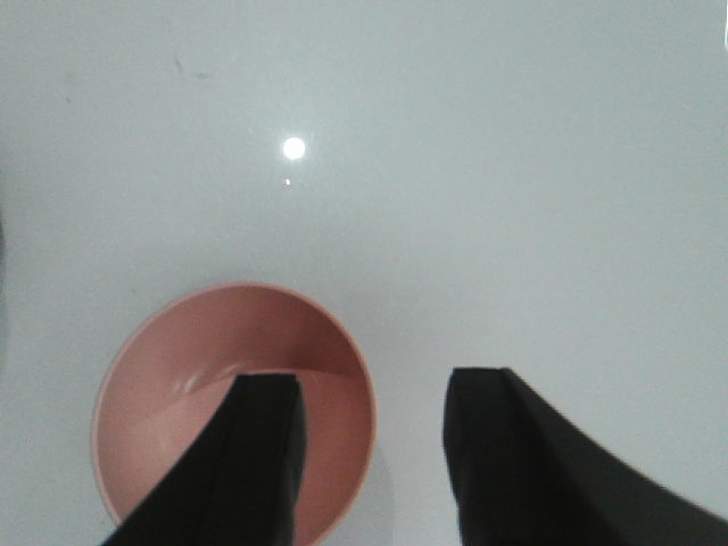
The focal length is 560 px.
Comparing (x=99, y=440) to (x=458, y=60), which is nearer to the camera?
(x=99, y=440)

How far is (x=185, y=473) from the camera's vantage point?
8.0 centimetres

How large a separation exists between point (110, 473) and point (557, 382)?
0.24m

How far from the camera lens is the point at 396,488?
0.31 meters

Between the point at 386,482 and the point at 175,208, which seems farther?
the point at 175,208

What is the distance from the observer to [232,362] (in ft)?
1.01

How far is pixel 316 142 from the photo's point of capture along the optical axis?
37.0cm

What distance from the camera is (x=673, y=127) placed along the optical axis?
0.37 m

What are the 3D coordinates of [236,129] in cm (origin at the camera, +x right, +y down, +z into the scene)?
(-8.3, -8.7, 37.3)

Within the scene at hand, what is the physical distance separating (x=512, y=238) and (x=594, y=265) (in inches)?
2.03

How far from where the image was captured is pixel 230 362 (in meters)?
0.31

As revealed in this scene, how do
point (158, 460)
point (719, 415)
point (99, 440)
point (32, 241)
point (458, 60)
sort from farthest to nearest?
point (458, 60)
point (32, 241)
point (719, 415)
point (158, 460)
point (99, 440)

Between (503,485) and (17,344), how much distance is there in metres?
0.33

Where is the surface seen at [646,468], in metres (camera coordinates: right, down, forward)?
(0.157, 0.114, 0.310)

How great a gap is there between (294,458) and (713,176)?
0.37 metres

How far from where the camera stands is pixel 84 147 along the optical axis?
36.9 centimetres

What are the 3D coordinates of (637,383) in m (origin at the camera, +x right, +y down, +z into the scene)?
(0.158, 0.071, 0.323)

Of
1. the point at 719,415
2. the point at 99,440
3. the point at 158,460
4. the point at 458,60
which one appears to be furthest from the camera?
the point at 458,60

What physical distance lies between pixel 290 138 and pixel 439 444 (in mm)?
212

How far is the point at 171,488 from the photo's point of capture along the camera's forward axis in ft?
0.25

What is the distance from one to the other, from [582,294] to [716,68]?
0.633 feet

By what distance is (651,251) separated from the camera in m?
0.35

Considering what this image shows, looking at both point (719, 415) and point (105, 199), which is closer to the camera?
point (719, 415)
